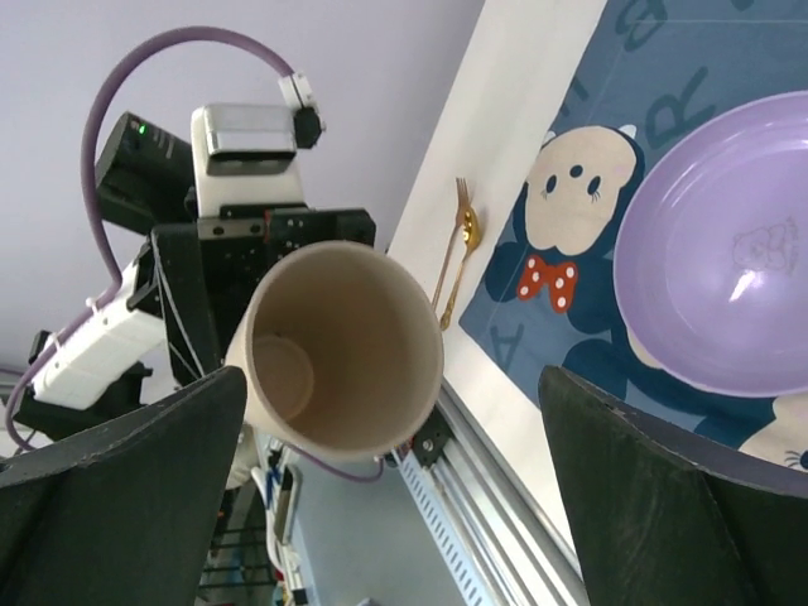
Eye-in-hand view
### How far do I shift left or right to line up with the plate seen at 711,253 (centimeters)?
23.3 cm to the right

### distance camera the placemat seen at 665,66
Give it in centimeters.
about 42.4 cm

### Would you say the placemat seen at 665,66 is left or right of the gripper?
right

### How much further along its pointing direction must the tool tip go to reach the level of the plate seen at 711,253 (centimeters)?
about 18.4 cm

